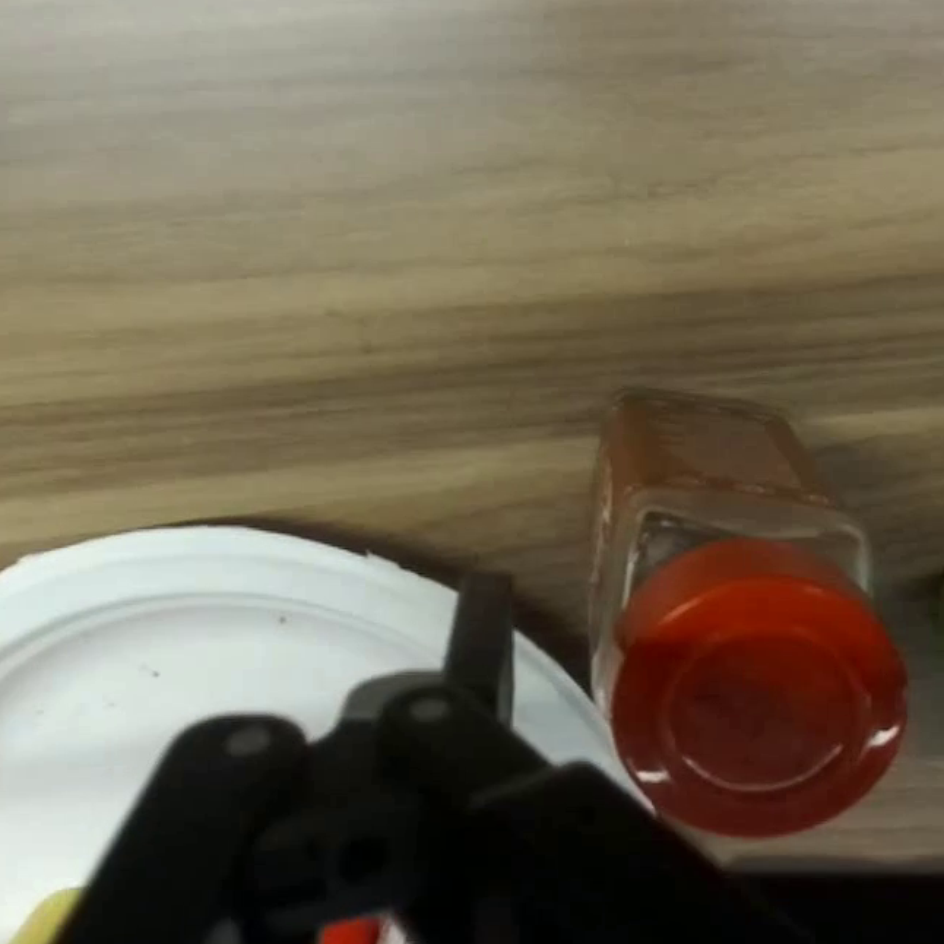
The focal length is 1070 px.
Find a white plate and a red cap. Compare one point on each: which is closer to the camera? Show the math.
White plate: pixel (145, 632), depth ~ 26.3 cm
Red cap: pixel (756, 697), depth ~ 15.4 cm
Depths: 15.4 < 26.3
Closer to the camera: red cap
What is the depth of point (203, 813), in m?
0.100
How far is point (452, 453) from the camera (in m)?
0.254
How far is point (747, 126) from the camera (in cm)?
23.0
